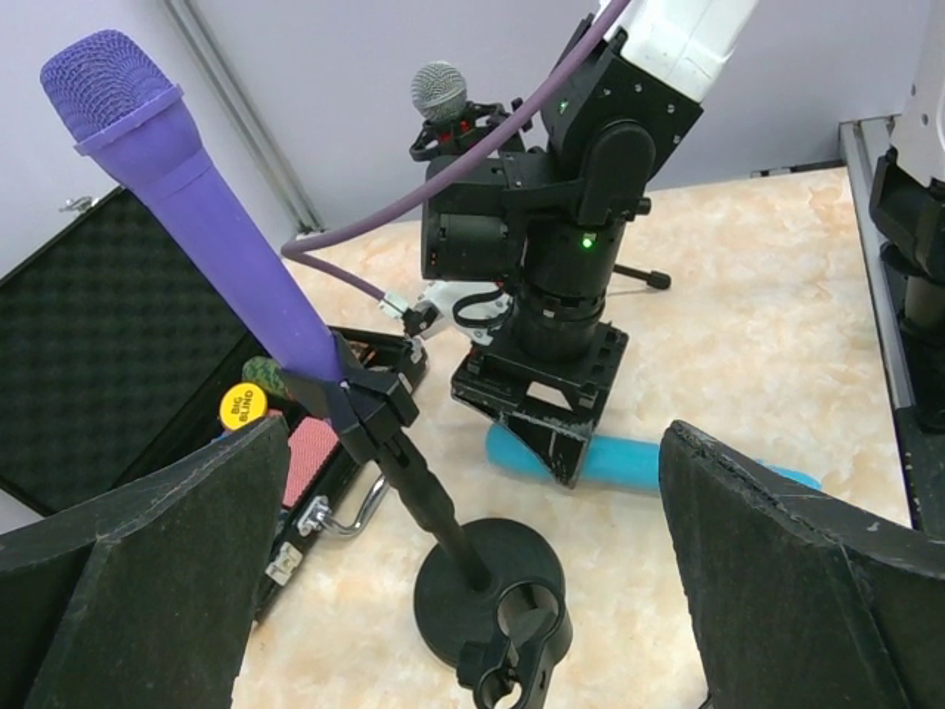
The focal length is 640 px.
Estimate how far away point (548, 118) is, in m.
0.352
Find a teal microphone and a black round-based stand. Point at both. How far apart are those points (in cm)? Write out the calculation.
Teal microphone: at (623, 461), depth ≈ 46.5 cm
Black round-based stand: at (454, 612), depth ≈ 43.9 cm
Gap across the image ≈ 15.9 cm
Depth gap = 46.5 - 43.9 = 2.6 cm
Distance = √(gap across the image² + depth gap²) = √(15.9² + 2.6²) = 16.1 cm
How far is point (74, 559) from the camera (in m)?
0.072
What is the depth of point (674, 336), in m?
0.570
